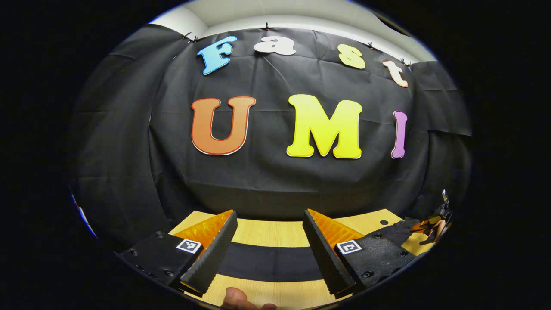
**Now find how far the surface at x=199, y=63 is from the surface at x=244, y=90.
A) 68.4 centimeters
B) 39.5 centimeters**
B)

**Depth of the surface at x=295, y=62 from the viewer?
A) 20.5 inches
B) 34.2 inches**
A)

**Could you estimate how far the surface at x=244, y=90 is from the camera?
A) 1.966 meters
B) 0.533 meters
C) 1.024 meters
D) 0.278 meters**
B)

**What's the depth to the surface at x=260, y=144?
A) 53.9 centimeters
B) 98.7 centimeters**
A)

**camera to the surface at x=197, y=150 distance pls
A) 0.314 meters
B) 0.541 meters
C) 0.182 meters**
B)

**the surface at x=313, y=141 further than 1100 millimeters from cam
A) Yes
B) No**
B)

